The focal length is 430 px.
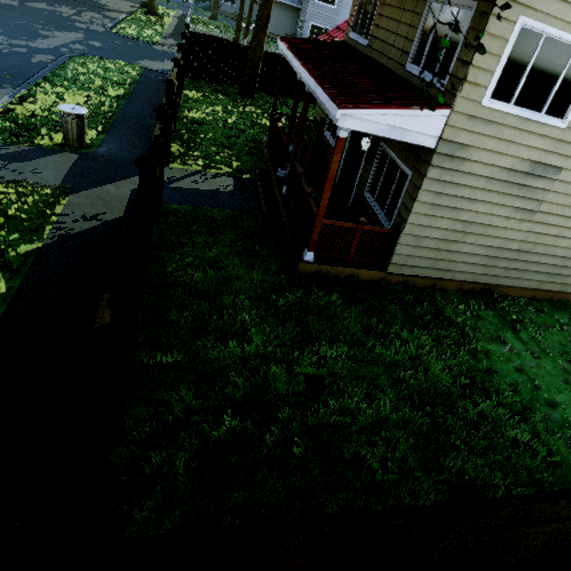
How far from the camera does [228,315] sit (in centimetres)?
753

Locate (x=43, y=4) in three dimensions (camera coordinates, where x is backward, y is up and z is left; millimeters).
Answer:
(-28424, 17036, 14378)

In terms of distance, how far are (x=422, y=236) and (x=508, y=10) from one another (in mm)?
4147

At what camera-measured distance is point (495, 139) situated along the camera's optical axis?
25.3ft

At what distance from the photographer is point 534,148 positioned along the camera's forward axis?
7.92 metres

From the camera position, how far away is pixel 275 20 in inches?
1687

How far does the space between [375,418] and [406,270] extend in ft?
13.6

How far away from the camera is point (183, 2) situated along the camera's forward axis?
165 ft

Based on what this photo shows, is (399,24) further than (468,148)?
Yes

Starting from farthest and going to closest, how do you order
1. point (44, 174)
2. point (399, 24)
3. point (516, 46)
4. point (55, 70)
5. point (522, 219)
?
1. point (55, 70)
2. point (44, 174)
3. point (399, 24)
4. point (522, 219)
5. point (516, 46)

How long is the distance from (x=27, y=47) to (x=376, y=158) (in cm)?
1726

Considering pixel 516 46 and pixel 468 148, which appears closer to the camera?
pixel 516 46

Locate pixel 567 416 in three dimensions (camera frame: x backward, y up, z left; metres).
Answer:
(-6.99, -2.36, -5.07)

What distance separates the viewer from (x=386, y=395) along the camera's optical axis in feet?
21.4

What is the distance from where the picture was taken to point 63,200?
985 cm

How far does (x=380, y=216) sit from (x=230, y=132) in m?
8.25

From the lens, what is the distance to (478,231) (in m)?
8.91

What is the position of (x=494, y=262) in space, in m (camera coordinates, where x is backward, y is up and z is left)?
(-9.49, 0.54, -4.96)

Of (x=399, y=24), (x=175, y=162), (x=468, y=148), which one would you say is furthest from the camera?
(x=175, y=162)

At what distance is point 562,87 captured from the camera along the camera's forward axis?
7.31 m

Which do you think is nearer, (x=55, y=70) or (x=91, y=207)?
(x=91, y=207)

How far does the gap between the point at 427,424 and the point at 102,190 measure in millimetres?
8817

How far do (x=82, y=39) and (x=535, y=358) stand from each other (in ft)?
83.8
